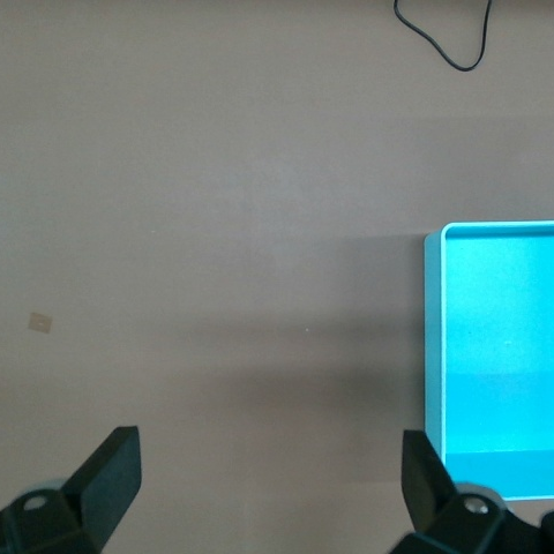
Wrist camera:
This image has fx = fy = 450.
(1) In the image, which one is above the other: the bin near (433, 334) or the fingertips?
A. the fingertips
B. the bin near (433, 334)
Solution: B
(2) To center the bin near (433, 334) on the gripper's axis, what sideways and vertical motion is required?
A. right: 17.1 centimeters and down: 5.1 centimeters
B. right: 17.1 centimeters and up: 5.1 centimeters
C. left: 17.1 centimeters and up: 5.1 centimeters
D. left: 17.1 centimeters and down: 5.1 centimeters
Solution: A
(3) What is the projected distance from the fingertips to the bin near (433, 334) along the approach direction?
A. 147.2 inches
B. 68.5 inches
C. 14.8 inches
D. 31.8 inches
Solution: C
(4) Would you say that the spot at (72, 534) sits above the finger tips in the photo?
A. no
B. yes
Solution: A
